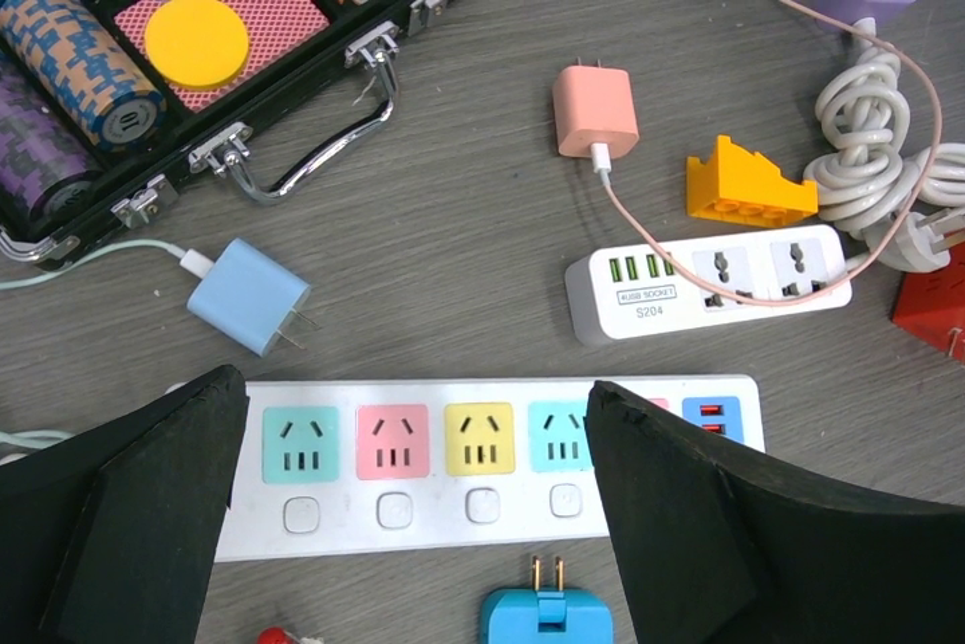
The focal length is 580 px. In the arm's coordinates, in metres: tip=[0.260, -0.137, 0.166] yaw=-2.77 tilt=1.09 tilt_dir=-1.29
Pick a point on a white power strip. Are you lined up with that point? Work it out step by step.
White power strip: at (402, 463)
Spot straight below the gripper: (375, 417)
Offset right in the image ≈ 0.013 m
Offset up in the image ≈ -0.021 m
Image right, in the arm's axes = (cos(yaw), sin(yaw)) = (cos(-2.77), sin(-2.77)) = (-0.932, -0.363)
Image up, in the arm's axes = (-sin(yaw), cos(yaw)) = (0.363, -0.932)
Move = offset right * image right + offset up * image up = 0.013 * (-0.932, -0.363) + (-0.021) * (0.363, -0.932) = (-0.020, 0.015) m
Goal = tip + move = (0.260, -0.137) + (-0.020, 0.015) = (0.240, -0.122) m
Distance to move = sqrt((-0.020)^2 + 0.015^2) = 0.025 m
Lined up (within 0.02 m)? 0.025 >= 0.02, so no
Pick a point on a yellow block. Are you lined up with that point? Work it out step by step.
Yellow block: at (739, 191)
Spot straight below the gripper: (375, 417)
Offset right in the image ≈ 0.201 m
Offset up in the image ≈ 0.125 m
Image right, in the arm's axes = (cos(yaw), sin(yaw)) = (cos(-2.77), sin(-2.77)) = (-0.932, -0.363)
Image up, in the arm's axes = (-sin(yaw), cos(yaw)) = (0.363, -0.932)
Move = offset right * image right + offset up * image up = 0.201 * (-0.932, -0.363) + 0.125 * (0.363, -0.932) = (-0.142, -0.189) m
Goal = tip + move = (0.260, -0.137) + (-0.142, -0.189) = (0.118, -0.326) m
Distance to move = sqrt((-0.142)^2 + (-0.189)^2) = 0.236 m
Lined up (within 0.02 m)? 0.236 >= 0.02, so no
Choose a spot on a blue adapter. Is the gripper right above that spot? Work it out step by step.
Blue adapter: at (540, 616)
Spot straight below the gripper: (375, 417)
Offset right in the image ≈ 0.084 m
Offset up in the image ≈ -0.096 m
Image right, in the arm's axes = (cos(yaw), sin(yaw)) = (cos(-2.77), sin(-2.77)) = (-0.932, -0.363)
Image up, in the arm's axes = (-sin(yaw), cos(yaw)) = (0.363, -0.932)
Move = offset right * image right + offset up * image up = 0.084 * (-0.932, -0.363) + (-0.096) * (0.363, -0.932) = (-0.113, 0.059) m
Goal = tip + move = (0.260, -0.137) + (-0.113, 0.059) = (0.147, -0.078) m
Distance to move = sqrt((-0.113)^2 + 0.059^2) = 0.127 m
Lined up (within 0.02 m)? 0.127 >= 0.02, so no
